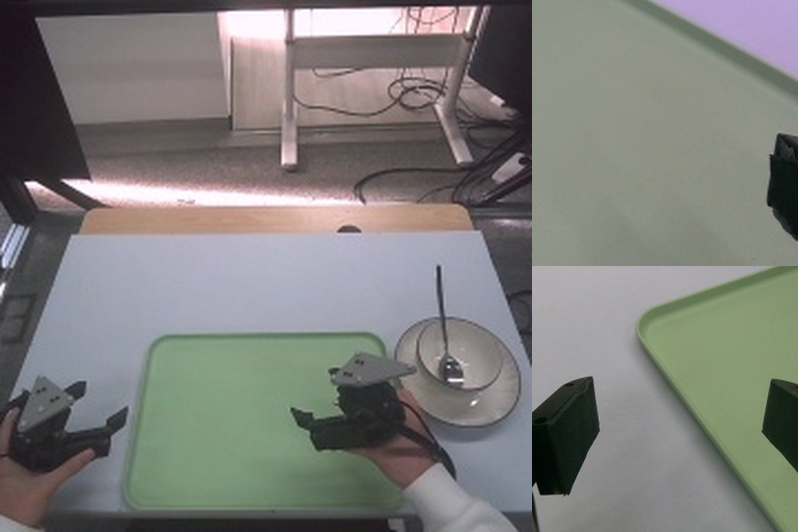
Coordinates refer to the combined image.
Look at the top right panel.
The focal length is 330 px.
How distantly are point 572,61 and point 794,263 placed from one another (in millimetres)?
189

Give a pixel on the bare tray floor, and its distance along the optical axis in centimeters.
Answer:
(616, 97), 22.3 centimeters

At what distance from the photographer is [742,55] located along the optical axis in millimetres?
239

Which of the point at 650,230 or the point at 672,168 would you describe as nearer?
the point at 650,230

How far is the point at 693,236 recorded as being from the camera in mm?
173

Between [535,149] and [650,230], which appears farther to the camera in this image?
[535,149]

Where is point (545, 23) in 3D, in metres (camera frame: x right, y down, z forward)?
(-0.100, -0.091, 0.265)

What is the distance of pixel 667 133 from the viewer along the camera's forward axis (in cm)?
20.8

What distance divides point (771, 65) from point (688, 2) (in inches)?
4.02

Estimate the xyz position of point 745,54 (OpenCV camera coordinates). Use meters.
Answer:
(0.054, -0.054, 0.238)

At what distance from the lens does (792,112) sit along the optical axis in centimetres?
22.1

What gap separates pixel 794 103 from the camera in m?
0.23

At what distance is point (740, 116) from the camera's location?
0.22 meters

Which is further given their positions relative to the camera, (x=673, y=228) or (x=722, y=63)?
(x=722, y=63)

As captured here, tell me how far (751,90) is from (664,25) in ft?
0.29

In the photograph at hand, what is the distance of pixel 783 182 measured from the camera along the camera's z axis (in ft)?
0.31

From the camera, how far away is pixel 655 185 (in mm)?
188
